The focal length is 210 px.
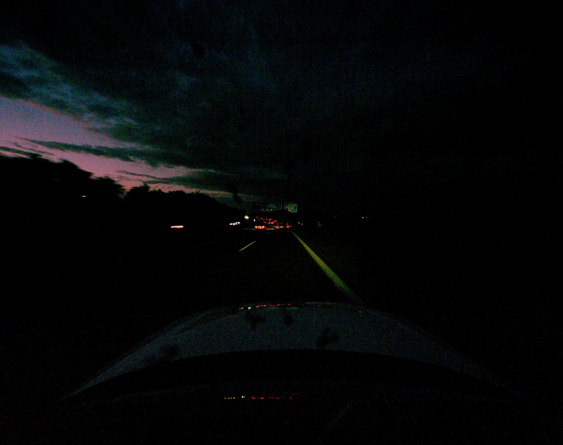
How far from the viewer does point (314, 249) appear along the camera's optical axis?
11810 mm

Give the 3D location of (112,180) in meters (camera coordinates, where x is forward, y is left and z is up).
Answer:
(43.10, 35.31, 8.34)

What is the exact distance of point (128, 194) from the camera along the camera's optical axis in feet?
185

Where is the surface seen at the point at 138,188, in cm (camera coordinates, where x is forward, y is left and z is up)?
(5779, 4022, 888)

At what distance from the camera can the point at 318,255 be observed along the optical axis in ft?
31.4

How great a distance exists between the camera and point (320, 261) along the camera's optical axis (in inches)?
320

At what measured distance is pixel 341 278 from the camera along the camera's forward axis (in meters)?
5.70

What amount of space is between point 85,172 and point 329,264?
47727mm

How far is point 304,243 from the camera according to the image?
598 inches

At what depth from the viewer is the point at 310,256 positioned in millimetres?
9547

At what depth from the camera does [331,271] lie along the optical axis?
6.48 m

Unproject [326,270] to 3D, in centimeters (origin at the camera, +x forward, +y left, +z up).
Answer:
(662, -129, -153)

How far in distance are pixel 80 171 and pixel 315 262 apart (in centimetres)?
4697

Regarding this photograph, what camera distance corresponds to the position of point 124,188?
4435cm
